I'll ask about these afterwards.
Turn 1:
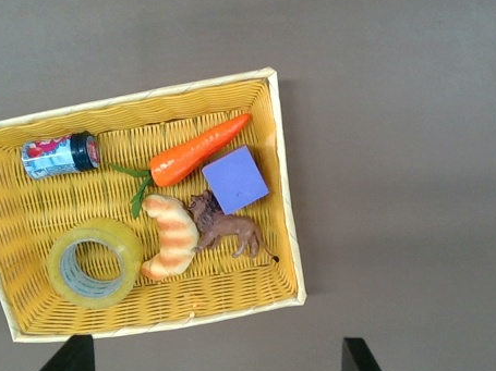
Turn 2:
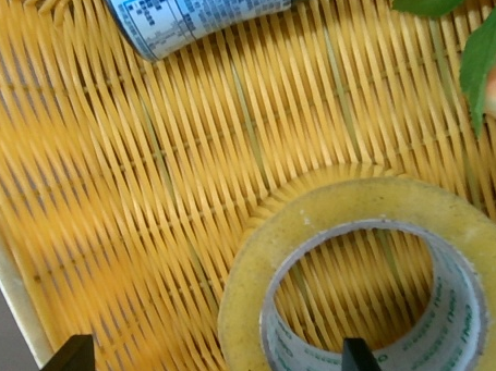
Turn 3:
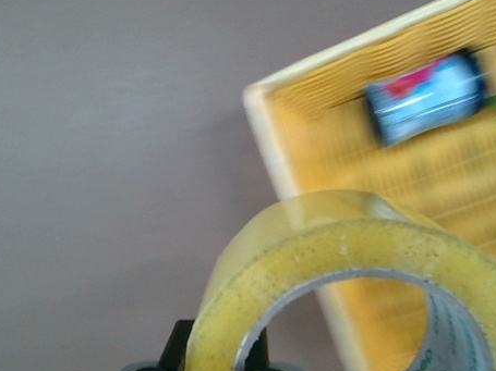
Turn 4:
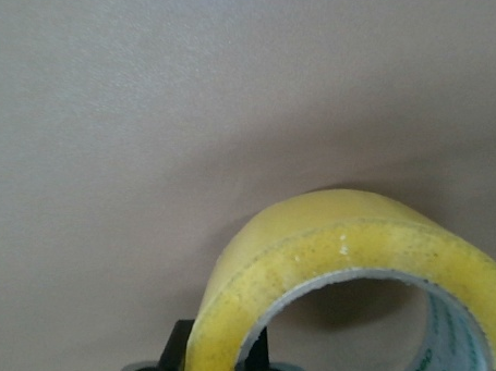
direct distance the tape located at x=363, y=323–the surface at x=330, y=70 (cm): 11.9
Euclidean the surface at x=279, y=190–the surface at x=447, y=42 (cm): 9.4
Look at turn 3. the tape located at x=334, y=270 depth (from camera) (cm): 11.7
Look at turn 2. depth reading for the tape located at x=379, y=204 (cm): 14.3
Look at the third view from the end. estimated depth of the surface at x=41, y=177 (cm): 17.1
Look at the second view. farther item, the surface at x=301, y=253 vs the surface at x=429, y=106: surface at x=429, y=106
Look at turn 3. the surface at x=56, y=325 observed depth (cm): 37.3
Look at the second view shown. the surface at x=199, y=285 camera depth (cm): 20.7
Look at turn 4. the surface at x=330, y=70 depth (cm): 18.2
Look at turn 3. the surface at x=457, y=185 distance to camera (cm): 33.2
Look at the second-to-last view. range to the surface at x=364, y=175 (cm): 33.5
